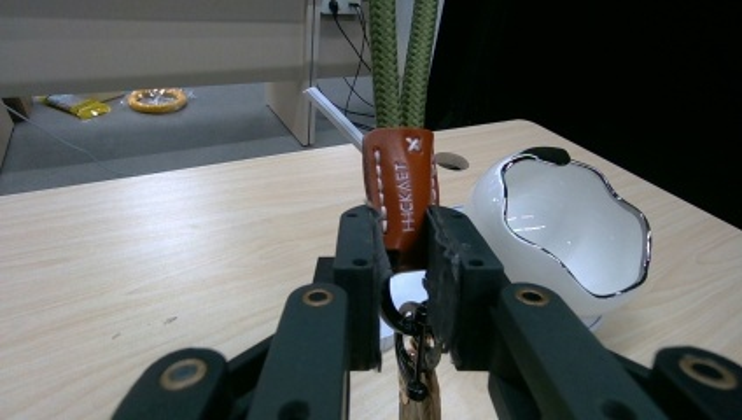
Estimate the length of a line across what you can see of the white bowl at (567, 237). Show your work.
Physical size ≈ 12.2 cm
Edges: (493, 166), (629, 297)
Size in the image = √((629 − 493)² + (297 − 166)²) = 189 px
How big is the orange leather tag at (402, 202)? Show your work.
Physical size ≈ 4.0 cm
Edges: (396, 128), (409, 268)
Size in the image = √((409 − 396)² + (268 − 128)²) = 141 px
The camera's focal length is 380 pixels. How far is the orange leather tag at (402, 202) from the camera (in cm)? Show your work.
Depth = focal length × physical size / size in the image = 380 × 4.0 / 141 = 10.8 cm
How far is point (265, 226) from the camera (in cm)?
35.7
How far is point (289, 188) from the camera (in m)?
0.413
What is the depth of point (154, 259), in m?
0.306
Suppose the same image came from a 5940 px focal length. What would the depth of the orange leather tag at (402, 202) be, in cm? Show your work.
Depth = focal length × physical size / size in the image = 5940 × 4.0 / 141 = 168.5 cm
